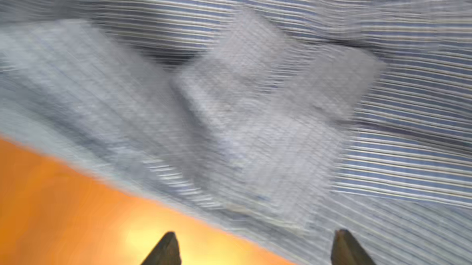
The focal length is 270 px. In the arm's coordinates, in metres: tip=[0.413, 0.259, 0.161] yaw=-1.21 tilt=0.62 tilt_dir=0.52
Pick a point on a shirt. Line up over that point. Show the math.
Shirt: pixel (427, 25)
Spot straight below the gripper: (276, 180)
Gap right in the image ≈ 0.137 m
Gap up in the image ≈ 0.127 m
Image right, in the arm's axes = (cos(yaw), sin(yaw)) = (cos(-1.21), sin(-1.21)) = (0.353, -0.936)
Image up, in the arm's axes = (-sin(yaw), cos(yaw)) = (0.936, 0.353)
Move = gap right * image right + gap up * image up = 0.137 * (0.353, -0.936) + 0.127 * (0.936, 0.353) = (0.167, -0.083) m
New position = tip + move = (0.413, 0.259) + (0.167, -0.083) = (0.580, 0.176) m
Length of the move = sqrt(0.167^2 + (-0.083)^2) = 0.186 m
Lined up to begin with (within 0.02 m)? 0.186 >= 0.02, so no
